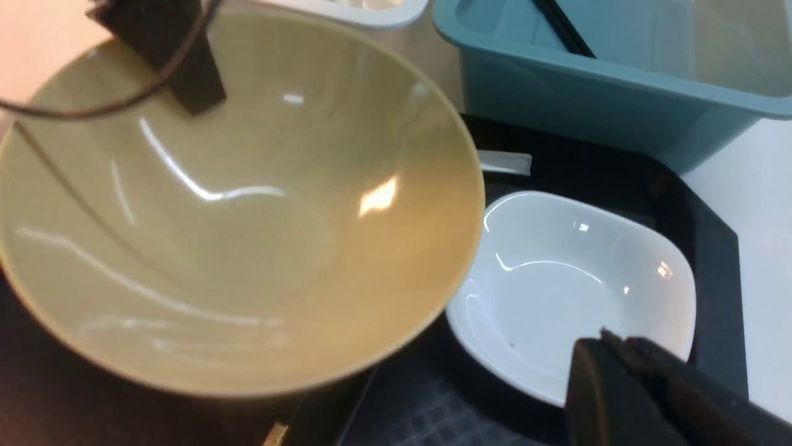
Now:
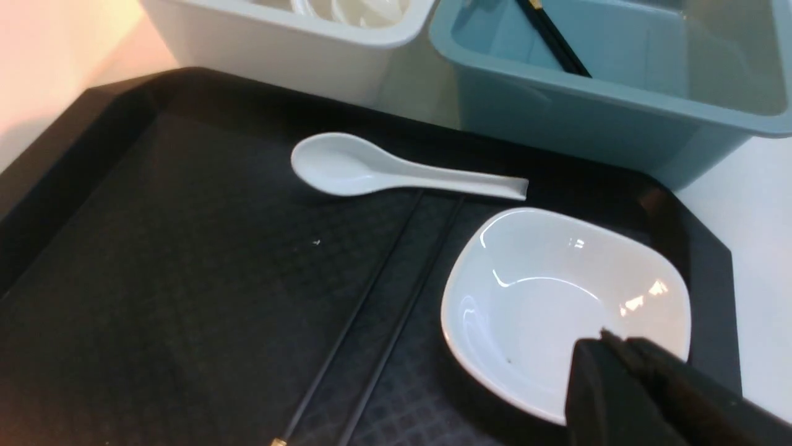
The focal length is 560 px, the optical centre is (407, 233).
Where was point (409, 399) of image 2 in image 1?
[411, 383]
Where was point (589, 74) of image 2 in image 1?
[593, 55]
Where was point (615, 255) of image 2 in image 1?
[620, 239]
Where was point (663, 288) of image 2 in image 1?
[668, 273]
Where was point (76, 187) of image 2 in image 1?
hidden
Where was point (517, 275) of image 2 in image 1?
[521, 259]
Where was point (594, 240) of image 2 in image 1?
[599, 224]
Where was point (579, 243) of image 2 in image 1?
[583, 227]
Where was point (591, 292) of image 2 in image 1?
[595, 276]
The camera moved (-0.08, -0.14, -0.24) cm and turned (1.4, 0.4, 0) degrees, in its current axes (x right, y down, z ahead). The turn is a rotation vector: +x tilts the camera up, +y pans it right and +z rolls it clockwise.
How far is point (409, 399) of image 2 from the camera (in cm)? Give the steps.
Match in image 1: (411, 383)
Lens distortion: small
With the camera's turn undone = (411, 383) rotated by (-1.4, -0.4, 0) degrees = (407, 398)
Shift in x = 407 - 409 = -2 px, too small to triangulate
Depth ≈ 30.5 cm
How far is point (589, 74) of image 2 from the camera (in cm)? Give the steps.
Match in image 1: (593, 55)
Lens distortion: small
With the camera's turn undone = (593, 55) rotated by (-1.4, -0.4, 0) degrees = (587, 70)
Shift in y = 70 - 74 = -4 px, too small to triangulate
Depth ≈ 48.8 cm
